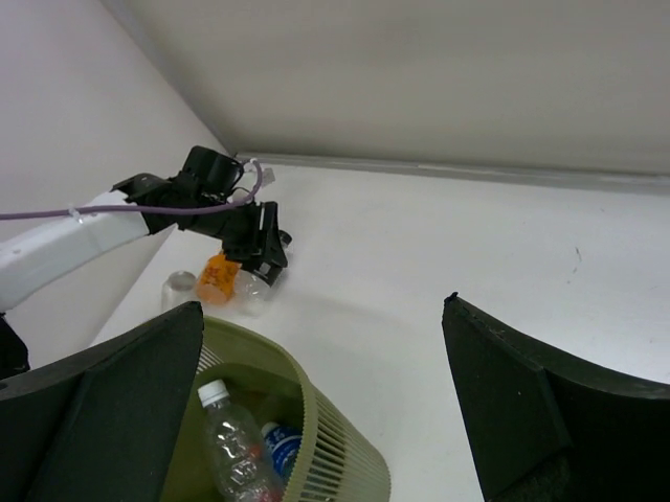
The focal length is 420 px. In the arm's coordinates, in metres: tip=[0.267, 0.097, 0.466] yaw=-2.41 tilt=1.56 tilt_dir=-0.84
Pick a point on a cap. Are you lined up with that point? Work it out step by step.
Cap: pixel (213, 391)
Where the gripper would land, going straight down: (468, 500)
Offset right in the image ≈ -0.241 m
Offset up in the image ≈ 0.097 m
Image right, in the arm's axes = (cos(yaw), sin(yaw)) = (cos(-2.41), sin(-2.41)) = (-0.744, -0.668)
Image up, in the arm's axes = (-sin(yaw), cos(yaw)) = (0.668, -0.744)
Move = offset right × image right + offset up × image up = -0.241 × (-0.744, -0.668) + 0.097 × (0.668, -0.744) = (0.244, 0.089) m
Target = tip + move = (0.267, 0.097) + (0.244, 0.089) = (0.511, 0.186) m
Distance to move = √(0.244² + 0.089²) = 0.260 m
Lined up (within 0.02 m)? 0.260 ≥ 0.02, so no
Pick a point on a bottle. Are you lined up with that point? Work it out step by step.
Bottle: pixel (245, 478)
Where the gripper would land, going straight down: (468, 500)
Offset right in the image ≈ -0.212 m
Offset up in the image ≈ 0.014 m
Image right, in the arm's axes = (cos(yaw), sin(yaw)) = (cos(-2.41), sin(-2.41)) = (-0.744, -0.668)
Image up, in the arm's axes = (-sin(yaw), cos(yaw)) = (0.668, -0.744)
Move = offset right × image right + offset up × image up = -0.212 × (-0.744, -0.668) + 0.014 × (0.668, -0.744) = (0.167, 0.131) m
Target = tip + move = (0.267, 0.097) + (0.167, 0.131) = (0.434, 0.228) m
Distance to move = √(0.167² + 0.131²) = 0.212 m
Lined up (within 0.02 m)? 0.212 ≥ 0.02, so no
